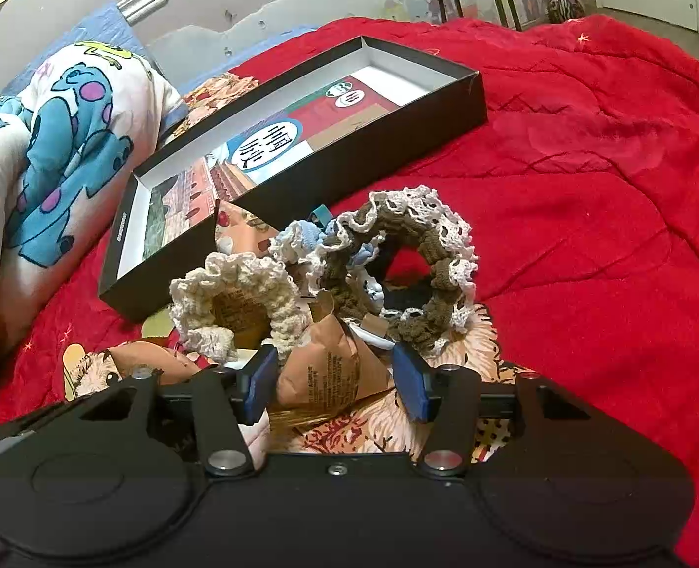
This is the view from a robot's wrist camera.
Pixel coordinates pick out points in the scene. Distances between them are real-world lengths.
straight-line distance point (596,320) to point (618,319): 1.1 cm
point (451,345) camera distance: 15.4 cm
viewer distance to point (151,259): 22.3 cm
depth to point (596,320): 13.2 cm
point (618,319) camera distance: 12.7 cm
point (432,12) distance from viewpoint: 123.9 cm
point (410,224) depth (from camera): 15.9 cm
